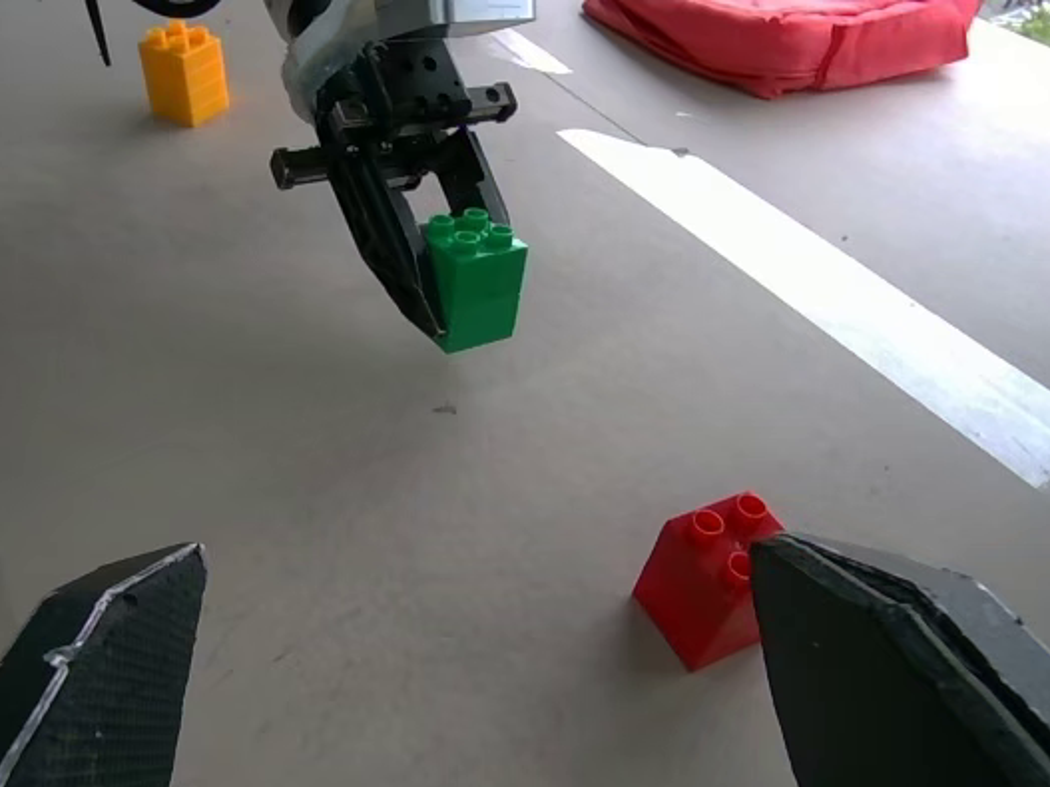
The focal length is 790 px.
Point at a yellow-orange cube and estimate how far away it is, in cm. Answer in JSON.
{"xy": [182, 64], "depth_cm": 39.7}
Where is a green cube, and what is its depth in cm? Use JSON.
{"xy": [479, 258], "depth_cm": 26.2}
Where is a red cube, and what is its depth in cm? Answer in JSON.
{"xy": [692, 588], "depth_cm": 21.1}
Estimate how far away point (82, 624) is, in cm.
7.2
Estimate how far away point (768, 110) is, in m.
0.453
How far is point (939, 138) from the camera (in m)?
0.437
